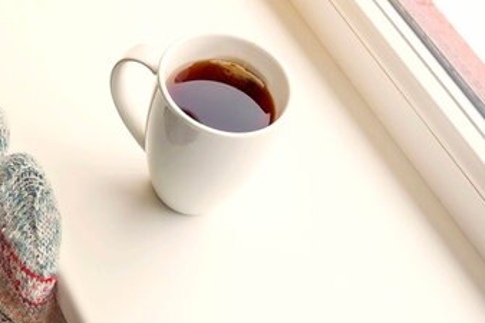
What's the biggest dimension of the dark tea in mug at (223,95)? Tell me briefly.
70 mm.
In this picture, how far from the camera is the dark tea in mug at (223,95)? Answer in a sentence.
I'd say 914 mm.
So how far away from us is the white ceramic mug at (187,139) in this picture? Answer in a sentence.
I'd say 880 mm.
